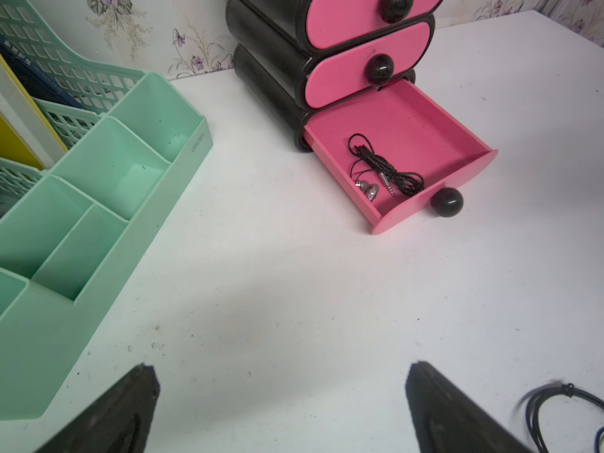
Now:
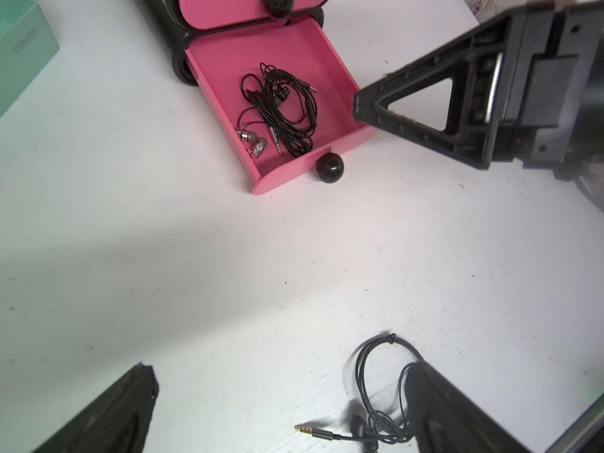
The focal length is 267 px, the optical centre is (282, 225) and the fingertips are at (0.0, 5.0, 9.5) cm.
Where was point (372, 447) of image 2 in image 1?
out of view
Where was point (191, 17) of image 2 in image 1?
[311, 100]
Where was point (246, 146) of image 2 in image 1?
[362, 192]
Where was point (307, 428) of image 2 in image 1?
out of view
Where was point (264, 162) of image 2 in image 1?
[379, 205]
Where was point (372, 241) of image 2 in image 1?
[510, 274]
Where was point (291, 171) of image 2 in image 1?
[407, 209]
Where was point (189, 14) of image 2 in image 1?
[310, 99]
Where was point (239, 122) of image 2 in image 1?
[352, 174]
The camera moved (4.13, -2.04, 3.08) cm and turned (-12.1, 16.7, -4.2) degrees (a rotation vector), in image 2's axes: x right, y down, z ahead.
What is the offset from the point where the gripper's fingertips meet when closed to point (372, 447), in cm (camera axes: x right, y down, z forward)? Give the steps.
Match in image 1: out of view, so can't triangulate
Depth ≈ 22.1 cm
Right of the camera ≈ 7.5 cm
Down from the camera ≈ 17.3 cm
From the fingertips = (right, down, depth) − fingertips = (7.5, 17.3, 22.1) − (0.0, 5.0, 9.5) = (7.5, 12.3, 12.6) cm
Between the fingers? no
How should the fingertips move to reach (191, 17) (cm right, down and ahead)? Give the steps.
Match in image 1: (311, 100)
Lens distortion: small
With the camera's turn undone = (311, 100) rotated by (12.1, -16.7, 4.2) degrees = (244, 21)
Parallax in x = 244 − 191 = 53 px
Pixels from centre = 244 − 282 = -38 px
Depth = (focal length × move right − pixels from centre × move ahead) / parallax = (267 × 4.13 − (-38) × 3.08) / 53 = (1102.71 − (-117.04)) / 53 = 1219.75 / 53 = 23.0 cm
Right of the camera ≈ -7.9 cm
Down from the camera ≈ -16.8 cm
From the fingertips = (right, down, depth) − fingertips = (-7.9, -16.8, 23.0) − (0.0, 5.0, 9.5) = (-7.9, -21.8, 13.5) cm
Between the fingers? no
